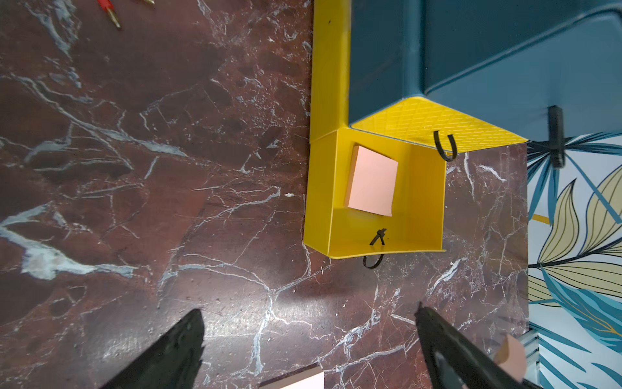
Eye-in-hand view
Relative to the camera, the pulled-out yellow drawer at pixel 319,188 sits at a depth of 0.234 m.
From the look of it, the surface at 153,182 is 0.195 m from the camera.
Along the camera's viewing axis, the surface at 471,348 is 0.068 m out.
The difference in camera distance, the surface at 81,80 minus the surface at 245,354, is -0.056 m.
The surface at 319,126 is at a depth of 0.241 m.
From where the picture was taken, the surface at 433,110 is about 0.158 m away.
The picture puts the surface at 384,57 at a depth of 0.160 m.
